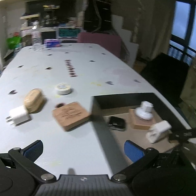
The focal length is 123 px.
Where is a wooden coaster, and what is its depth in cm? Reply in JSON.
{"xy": [70, 116], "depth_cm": 28.3}
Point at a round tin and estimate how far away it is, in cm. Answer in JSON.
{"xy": [62, 89], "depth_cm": 37.2}
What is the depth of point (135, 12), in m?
1.507
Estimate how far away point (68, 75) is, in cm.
48.4
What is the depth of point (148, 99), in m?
0.320
